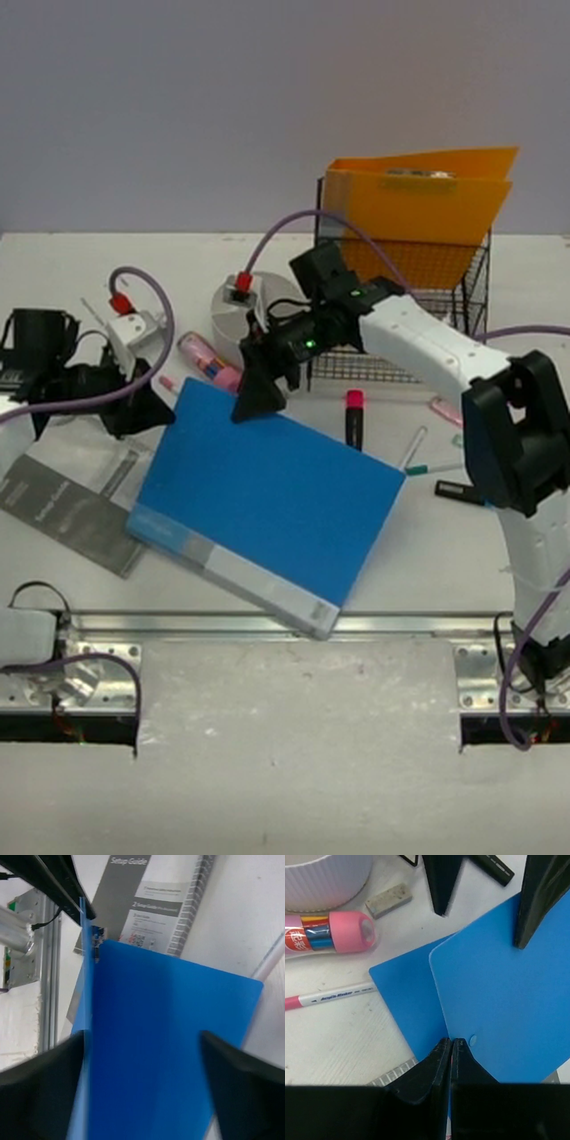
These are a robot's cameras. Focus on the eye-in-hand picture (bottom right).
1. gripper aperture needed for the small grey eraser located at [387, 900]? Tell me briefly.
roughly 0.9 inches
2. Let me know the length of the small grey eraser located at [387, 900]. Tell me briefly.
2.2 inches end to end.
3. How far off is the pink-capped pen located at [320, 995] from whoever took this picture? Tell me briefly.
Around 10.7 inches.
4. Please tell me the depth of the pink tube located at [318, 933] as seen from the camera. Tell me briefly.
Maybe 10.0 inches.
